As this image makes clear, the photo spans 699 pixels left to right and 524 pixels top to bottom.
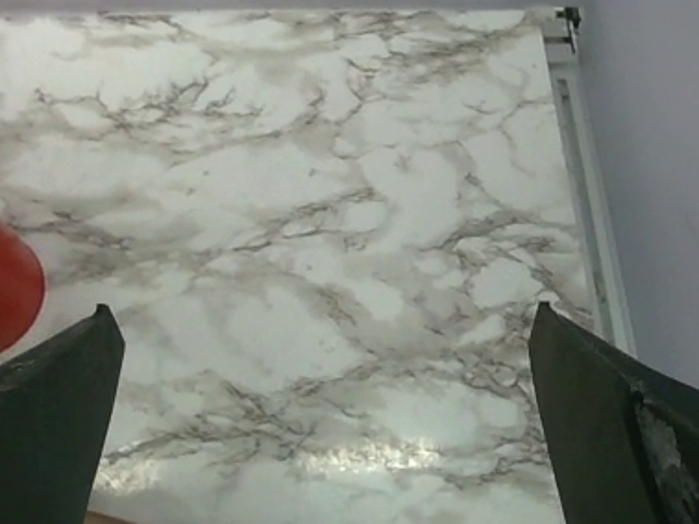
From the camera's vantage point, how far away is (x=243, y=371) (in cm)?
56.0

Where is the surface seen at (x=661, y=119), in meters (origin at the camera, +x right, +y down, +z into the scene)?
(0.248, -0.113, 0.570)

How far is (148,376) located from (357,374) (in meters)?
0.159

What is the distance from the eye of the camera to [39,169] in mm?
606

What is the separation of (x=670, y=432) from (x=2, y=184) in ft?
2.016

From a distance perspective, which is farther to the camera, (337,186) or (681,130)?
(337,186)

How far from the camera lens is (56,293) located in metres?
0.573

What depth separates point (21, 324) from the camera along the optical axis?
0.549 meters

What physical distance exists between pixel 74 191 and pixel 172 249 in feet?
0.323

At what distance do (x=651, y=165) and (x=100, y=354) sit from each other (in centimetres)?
54.5

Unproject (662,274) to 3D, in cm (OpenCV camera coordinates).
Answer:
(25.0, 1.0, 57.8)

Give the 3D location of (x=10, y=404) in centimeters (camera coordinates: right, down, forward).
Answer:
(-4.8, 2.0, 10.3)

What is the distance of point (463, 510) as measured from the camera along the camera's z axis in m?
0.535

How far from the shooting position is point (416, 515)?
532 millimetres

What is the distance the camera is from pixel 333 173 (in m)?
0.619

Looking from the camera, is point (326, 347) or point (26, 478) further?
point (326, 347)

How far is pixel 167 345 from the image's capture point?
564mm

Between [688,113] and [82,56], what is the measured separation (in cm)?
51.1

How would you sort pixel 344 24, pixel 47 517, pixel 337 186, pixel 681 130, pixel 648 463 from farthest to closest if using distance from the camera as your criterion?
pixel 344 24, pixel 337 186, pixel 681 130, pixel 47 517, pixel 648 463

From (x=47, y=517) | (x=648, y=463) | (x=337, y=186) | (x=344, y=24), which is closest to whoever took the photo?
(x=648, y=463)

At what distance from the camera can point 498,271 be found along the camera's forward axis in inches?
23.53

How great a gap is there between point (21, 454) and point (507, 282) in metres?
0.520

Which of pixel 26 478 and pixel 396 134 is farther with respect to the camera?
pixel 396 134
